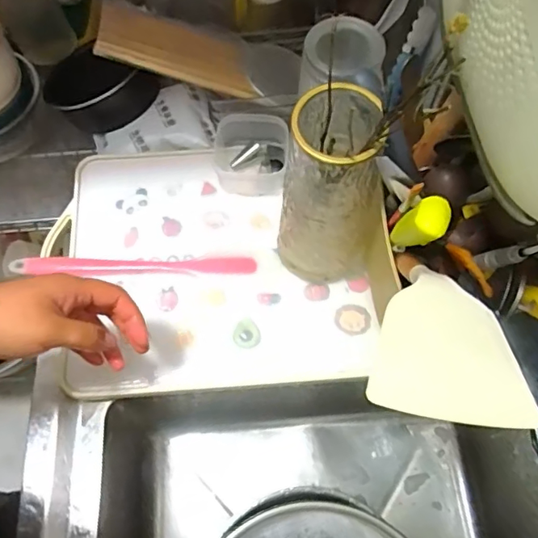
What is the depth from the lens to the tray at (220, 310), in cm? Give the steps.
Edge pixels: (63, 355), (373, 355)
Real span across the line of sight ≈ 32.0 cm
Span in the image = 373 - 63 = 310 px
Focal length ≈ 520 px
Distance = focal length · real span / span in the image = 520 · 32.0 / 310 = 53.7 cm
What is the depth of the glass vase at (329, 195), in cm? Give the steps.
Edge pixels: (343, 82), (322, 283)
Real span across the line of sight ≈ 17.3 cm
Span in the image = √((343 - 322)² + (283 - 82)²) = 202 px
Distance = focal length · real span / span in the image = 520 · 17.3 / 202 = 44.5 cm
